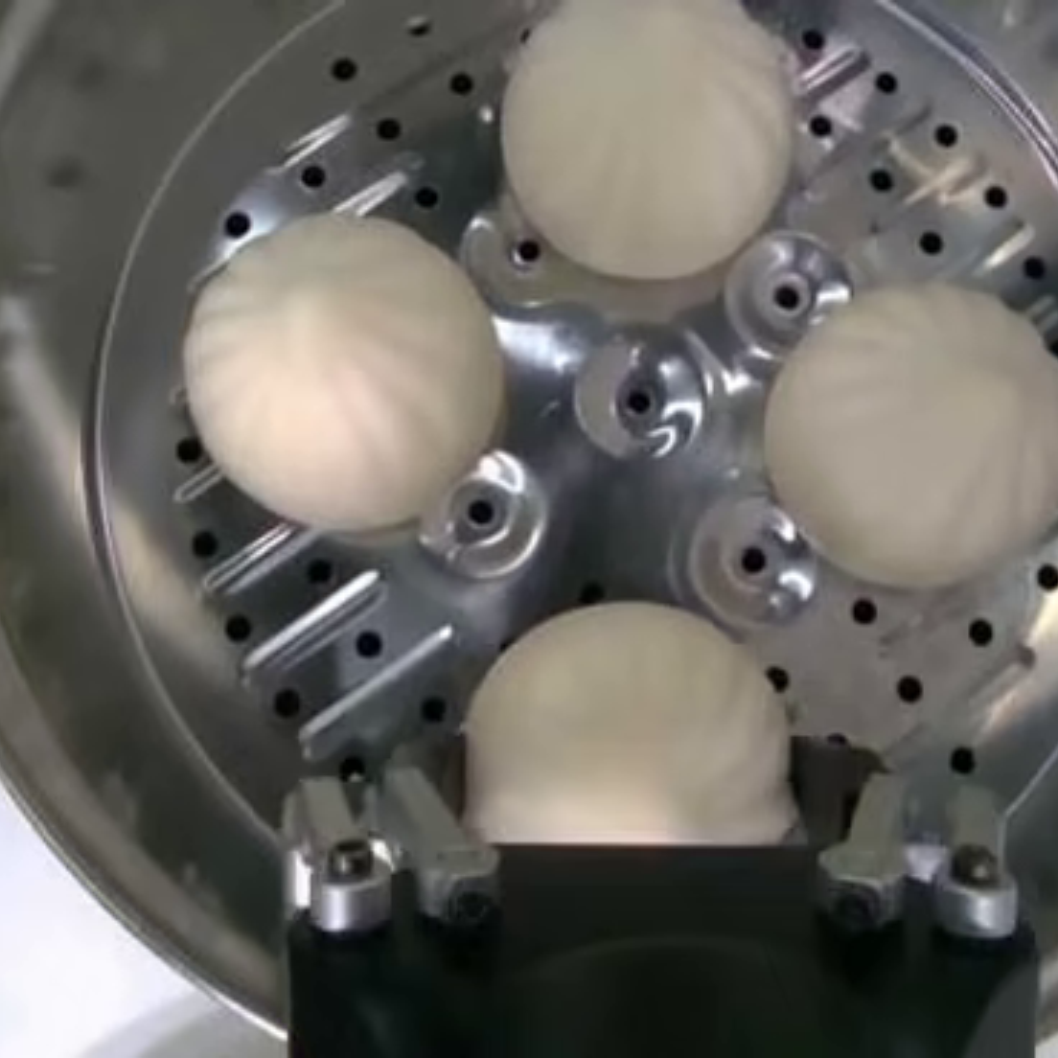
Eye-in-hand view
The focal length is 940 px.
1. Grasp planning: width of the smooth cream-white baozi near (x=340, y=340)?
2.8 inches
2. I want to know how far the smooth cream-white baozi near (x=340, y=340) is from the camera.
8.3 inches
